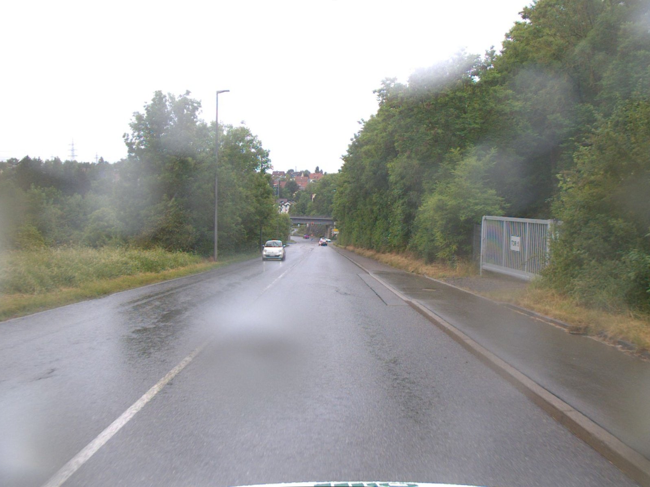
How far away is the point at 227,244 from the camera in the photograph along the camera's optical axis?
179 feet

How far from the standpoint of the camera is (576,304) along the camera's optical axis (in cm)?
1396

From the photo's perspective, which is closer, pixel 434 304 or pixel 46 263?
pixel 434 304

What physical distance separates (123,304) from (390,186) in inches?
1247

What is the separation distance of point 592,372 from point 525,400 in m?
1.47

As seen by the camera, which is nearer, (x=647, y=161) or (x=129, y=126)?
(x=647, y=161)

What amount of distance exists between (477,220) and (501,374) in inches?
820

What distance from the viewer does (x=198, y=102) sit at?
134 feet

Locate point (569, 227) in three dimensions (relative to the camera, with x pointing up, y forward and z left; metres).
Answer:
(0.37, 16.08, -6.02)

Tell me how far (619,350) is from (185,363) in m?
5.96

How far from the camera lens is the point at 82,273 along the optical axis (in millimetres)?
18371

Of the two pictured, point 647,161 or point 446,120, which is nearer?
point 647,161

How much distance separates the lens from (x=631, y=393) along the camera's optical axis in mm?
6282

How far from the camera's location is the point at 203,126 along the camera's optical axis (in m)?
40.1

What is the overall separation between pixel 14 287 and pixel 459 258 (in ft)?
63.6

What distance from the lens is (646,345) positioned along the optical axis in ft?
29.7

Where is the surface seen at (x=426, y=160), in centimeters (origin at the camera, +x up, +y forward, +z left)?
(400, 3324, -517)

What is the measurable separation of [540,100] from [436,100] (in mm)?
7455

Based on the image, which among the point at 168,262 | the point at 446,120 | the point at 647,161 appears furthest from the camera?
the point at 446,120

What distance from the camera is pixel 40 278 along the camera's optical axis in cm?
1599

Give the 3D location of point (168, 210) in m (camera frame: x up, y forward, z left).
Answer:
(1.80, 38.07, 9.07)

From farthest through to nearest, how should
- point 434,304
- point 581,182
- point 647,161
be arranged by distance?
point 581,182
point 434,304
point 647,161

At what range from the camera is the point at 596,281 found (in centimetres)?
1358
